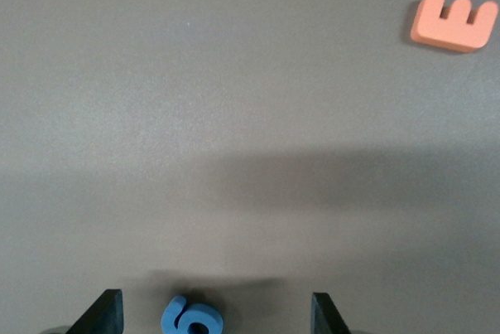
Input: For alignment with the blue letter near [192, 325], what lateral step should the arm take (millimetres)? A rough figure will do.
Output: That's 15 mm to the left.
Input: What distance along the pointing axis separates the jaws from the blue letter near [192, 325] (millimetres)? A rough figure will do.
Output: 10 mm from the fingertips.
